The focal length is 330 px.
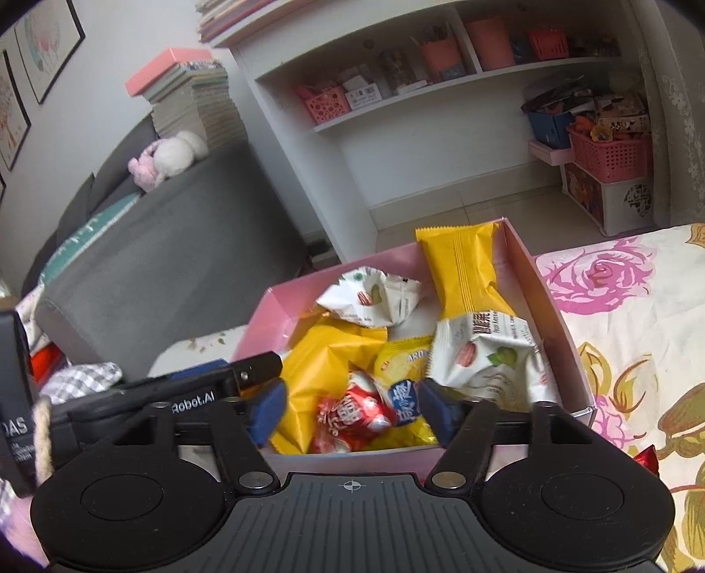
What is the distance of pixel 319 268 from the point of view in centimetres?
111.4

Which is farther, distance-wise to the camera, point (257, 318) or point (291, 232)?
point (291, 232)

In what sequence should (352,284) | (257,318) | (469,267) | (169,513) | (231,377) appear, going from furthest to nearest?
(257,318)
(352,284)
(469,267)
(231,377)
(169,513)

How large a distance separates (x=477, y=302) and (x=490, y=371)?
0.07 metres

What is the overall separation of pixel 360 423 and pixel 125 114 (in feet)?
4.44

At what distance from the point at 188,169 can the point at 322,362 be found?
2.330 ft

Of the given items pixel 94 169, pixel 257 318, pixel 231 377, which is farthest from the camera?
pixel 94 169

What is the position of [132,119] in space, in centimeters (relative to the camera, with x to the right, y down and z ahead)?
(-82.3, -69.2, 87.4)

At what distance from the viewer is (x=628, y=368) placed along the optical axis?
0.15 metres

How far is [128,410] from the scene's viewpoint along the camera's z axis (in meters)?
0.11

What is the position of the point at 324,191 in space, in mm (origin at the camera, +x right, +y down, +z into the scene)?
(-71, -281, 778)

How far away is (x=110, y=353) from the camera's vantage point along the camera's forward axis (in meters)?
0.44

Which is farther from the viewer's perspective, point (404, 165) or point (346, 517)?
point (404, 165)

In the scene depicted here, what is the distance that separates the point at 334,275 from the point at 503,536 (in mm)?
293

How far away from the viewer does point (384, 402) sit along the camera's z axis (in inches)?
7.66

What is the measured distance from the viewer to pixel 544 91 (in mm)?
741

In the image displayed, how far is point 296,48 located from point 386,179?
61.5 cm

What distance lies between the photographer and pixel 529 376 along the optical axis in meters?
0.15

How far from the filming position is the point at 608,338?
6.96 inches

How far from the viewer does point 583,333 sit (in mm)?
192

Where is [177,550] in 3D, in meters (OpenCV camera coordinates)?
(-0.027, 0.038, 0.035)

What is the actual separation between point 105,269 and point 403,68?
0.88 m
